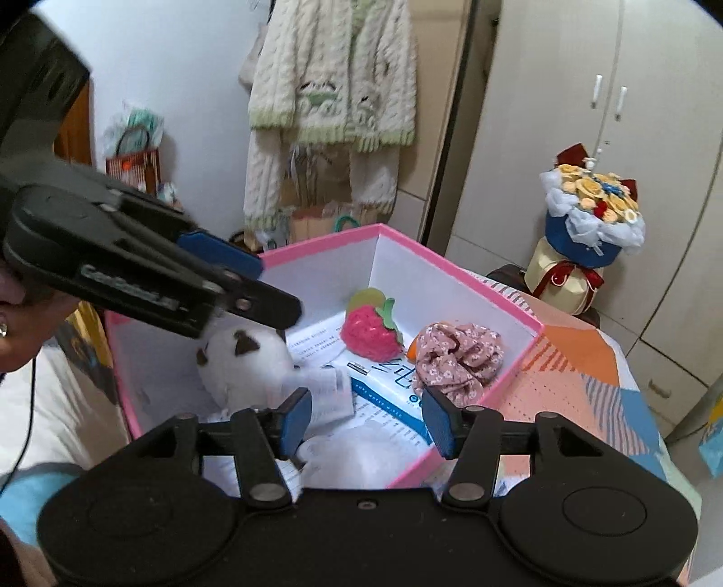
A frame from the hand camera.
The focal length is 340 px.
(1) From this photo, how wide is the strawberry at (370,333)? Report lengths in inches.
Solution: 2.1 in.
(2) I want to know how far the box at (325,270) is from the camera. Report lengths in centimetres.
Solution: 33.9 cm.
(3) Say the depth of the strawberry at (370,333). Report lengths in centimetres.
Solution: 30.9 cm.
